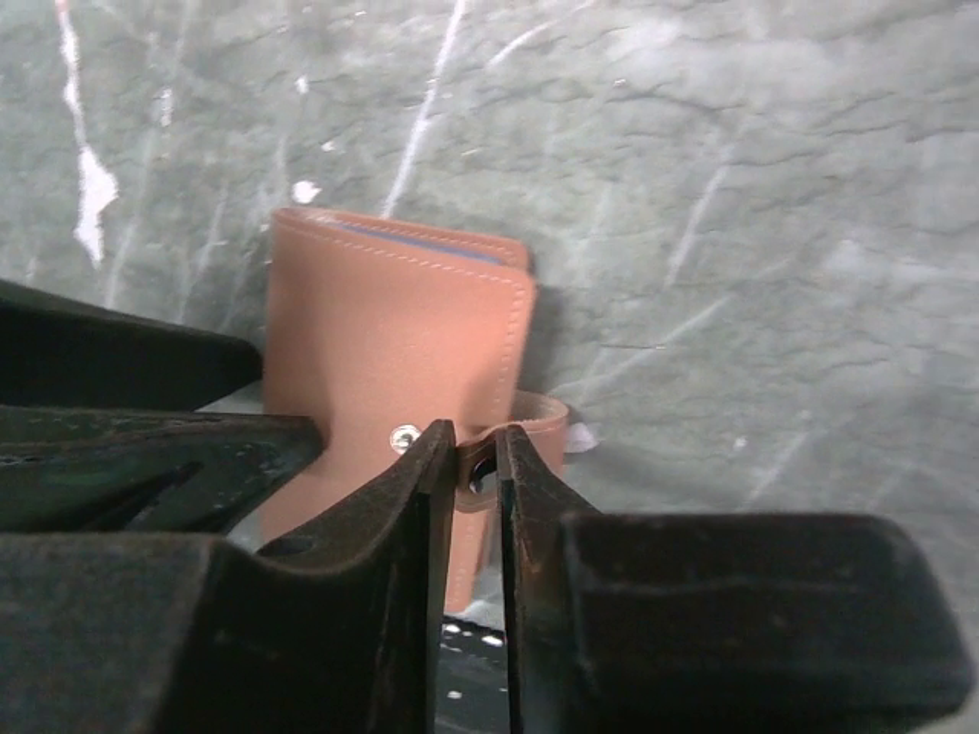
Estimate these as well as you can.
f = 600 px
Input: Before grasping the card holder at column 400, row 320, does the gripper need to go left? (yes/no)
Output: Yes.
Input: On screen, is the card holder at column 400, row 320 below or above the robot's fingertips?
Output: Above.
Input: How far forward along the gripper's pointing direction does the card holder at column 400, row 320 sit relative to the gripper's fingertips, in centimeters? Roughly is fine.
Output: 2
